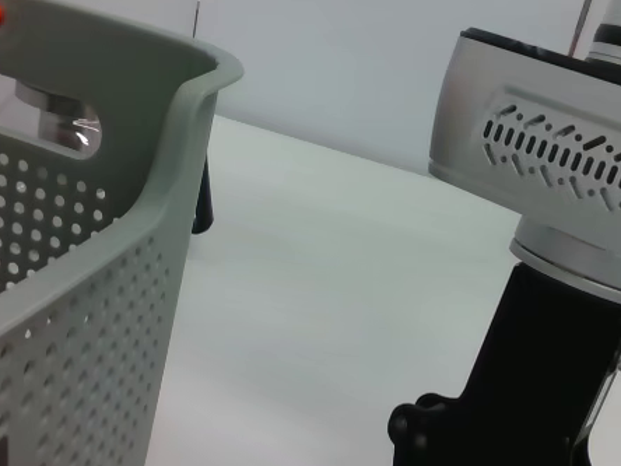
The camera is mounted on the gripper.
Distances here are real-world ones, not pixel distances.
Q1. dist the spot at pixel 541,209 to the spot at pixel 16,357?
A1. Approx. 15.1 cm

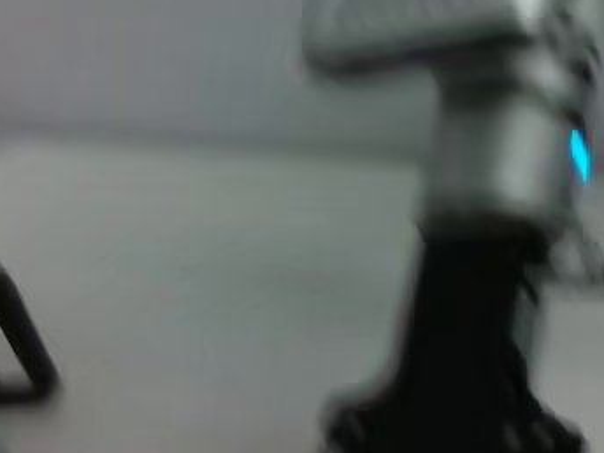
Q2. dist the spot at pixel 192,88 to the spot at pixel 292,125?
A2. Approx. 8.4 cm

